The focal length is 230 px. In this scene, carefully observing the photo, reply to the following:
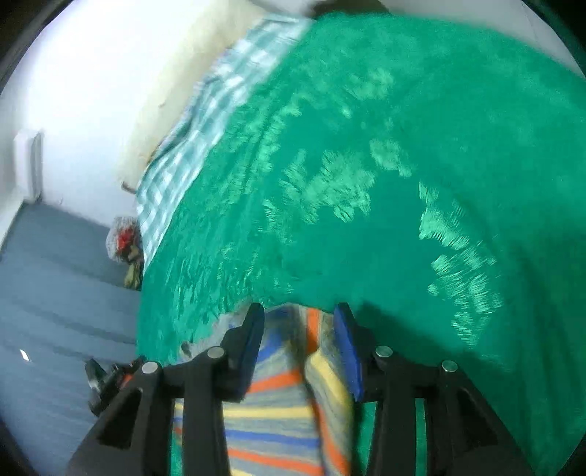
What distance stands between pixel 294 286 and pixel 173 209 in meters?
1.105

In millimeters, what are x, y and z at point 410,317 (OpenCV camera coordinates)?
(62, 36, 112)

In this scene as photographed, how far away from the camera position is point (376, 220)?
0.478 feet

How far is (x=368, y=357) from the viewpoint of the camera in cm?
7.6

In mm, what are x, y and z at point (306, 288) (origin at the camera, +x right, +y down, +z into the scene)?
(7, 29, 177)

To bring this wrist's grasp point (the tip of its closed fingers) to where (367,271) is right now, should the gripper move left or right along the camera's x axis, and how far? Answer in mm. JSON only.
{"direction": "right", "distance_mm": 44}

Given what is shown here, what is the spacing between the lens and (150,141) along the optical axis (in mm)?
1222

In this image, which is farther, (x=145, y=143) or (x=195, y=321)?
(x=145, y=143)

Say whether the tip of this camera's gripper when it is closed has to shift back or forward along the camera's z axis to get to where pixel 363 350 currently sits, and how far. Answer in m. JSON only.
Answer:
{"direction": "back", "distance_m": 0.048}

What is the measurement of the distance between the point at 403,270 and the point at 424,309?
0.088ft

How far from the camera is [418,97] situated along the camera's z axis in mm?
132

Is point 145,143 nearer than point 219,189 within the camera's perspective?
No

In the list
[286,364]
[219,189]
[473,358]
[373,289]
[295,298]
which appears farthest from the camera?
[219,189]

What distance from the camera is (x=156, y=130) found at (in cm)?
116.3

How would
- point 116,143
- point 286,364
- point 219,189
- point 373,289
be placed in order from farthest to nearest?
point 116,143
point 219,189
point 286,364
point 373,289

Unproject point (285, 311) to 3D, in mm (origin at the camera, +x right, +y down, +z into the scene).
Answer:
(-10, 49, 182)

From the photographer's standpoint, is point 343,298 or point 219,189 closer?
point 343,298

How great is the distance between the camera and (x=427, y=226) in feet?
0.380

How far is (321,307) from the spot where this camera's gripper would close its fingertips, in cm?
3.9

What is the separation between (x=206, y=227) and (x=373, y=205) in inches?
15.45

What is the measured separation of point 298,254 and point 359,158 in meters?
0.097

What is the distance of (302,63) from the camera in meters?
0.358

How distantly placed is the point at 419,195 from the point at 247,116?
1.825 ft

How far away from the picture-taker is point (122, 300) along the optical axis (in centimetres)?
179.3

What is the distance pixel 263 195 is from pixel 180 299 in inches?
13.80

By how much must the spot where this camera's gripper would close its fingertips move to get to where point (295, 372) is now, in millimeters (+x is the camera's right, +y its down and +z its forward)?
(-3, 54, 26)

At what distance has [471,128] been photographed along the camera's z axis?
0.095 m
